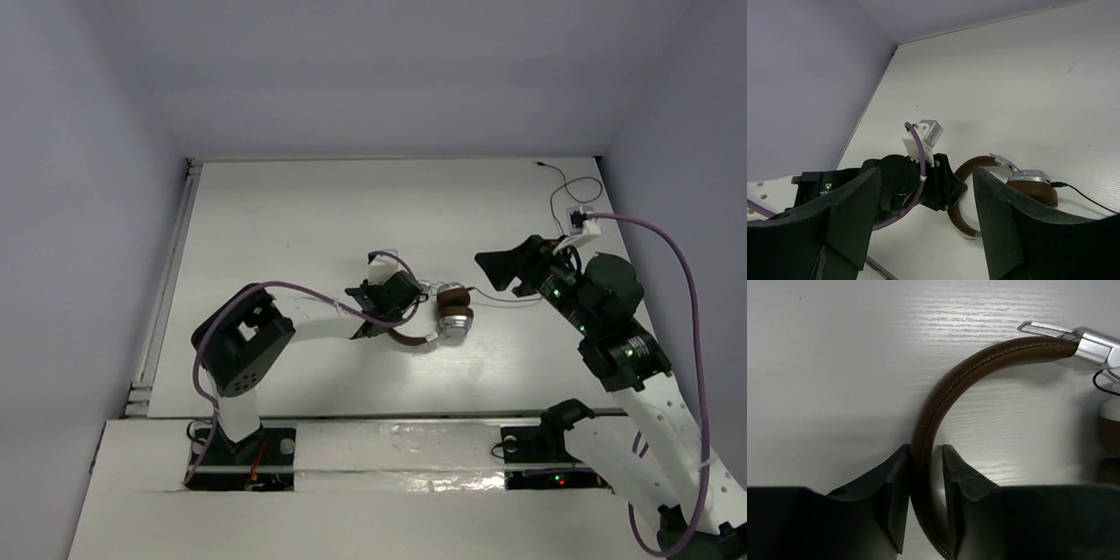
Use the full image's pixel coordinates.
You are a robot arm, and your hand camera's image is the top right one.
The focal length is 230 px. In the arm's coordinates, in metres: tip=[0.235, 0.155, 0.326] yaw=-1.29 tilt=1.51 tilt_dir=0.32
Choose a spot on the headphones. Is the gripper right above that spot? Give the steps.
Headphones: pixel (1029, 182)
Where the gripper would land: (1040, 247)
Gap right in the picture ≈ 0.022 m (measured parallel to the ground, though from here the point appears left of the landing spot)
Gap up in the picture ≈ 0.076 m
Picture right, in the arm's axes = (cos(yaw), sin(yaw)) = (cos(-1.29), sin(-1.29)) = (0.277, -0.961)
Picture up, in the arm's axes = (-sin(yaw), cos(yaw)) = (0.961, 0.277)
Move = gap right × picture right + gap up × picture up = 0.022 × (0.277, -0.961) + 0.076 × (0.961, 0.277) = (0.079, 0.000) m
Target = tip + move = (0.235, 0.155) + (0.079, 0.000) = (0.314, 0.155) m
Distance to move = √(0.079² + 0.000²) = 0.079 m
Lined up (within 0.02 m)? 0.079 ≥ 0.02, so no
